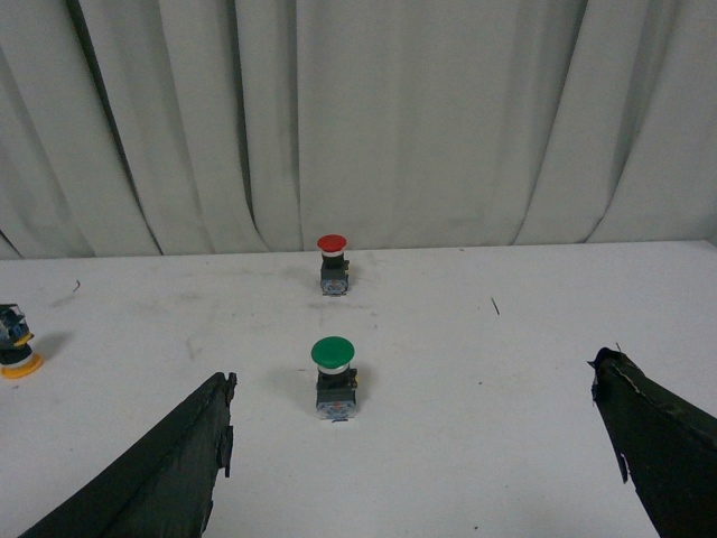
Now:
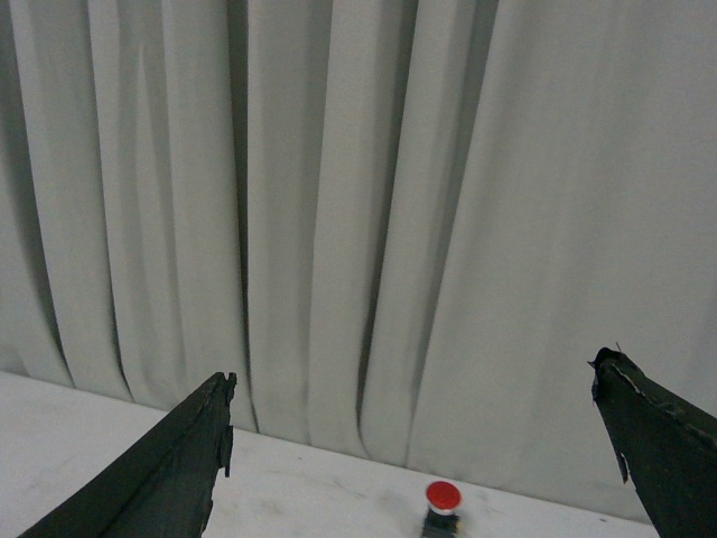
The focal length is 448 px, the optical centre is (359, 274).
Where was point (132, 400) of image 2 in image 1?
[21, 257]
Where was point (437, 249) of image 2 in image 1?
[287, 21]
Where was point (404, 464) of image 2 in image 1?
[301, 247]
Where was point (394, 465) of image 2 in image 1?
[293, 250]
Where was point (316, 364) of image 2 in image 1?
[199, 166]
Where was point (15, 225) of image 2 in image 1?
out of view
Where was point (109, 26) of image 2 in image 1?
out of view
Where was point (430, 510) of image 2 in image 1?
[324, 257]
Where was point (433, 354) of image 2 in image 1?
[303, 131]
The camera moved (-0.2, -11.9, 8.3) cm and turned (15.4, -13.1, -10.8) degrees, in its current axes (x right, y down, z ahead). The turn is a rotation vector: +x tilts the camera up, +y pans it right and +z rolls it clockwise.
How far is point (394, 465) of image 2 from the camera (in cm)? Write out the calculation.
Same point in image 1: (293, 250)
Lens distortion: small
Corrected for the turn = (293, 250) rotated by (-15.4, 13.1, 10.8) degrees = (390, 369)
Parallax in y = 369 − 465 = -96 px
Pixels from centre = 369 − 274 = 95 px
Depth = (focal length × move down − pixels from centre × move ahead) / parallax = (448 × (-11.9) − 95 × 8.3) / (-96) = (-5331.2 − 788.5) / (-96) = -6119.7 / (-96) = 63.7 cm
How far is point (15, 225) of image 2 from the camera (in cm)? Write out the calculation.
Same point in image 1: out of view, so can't triangulate
Estimated depth ≈ 66.4 cm
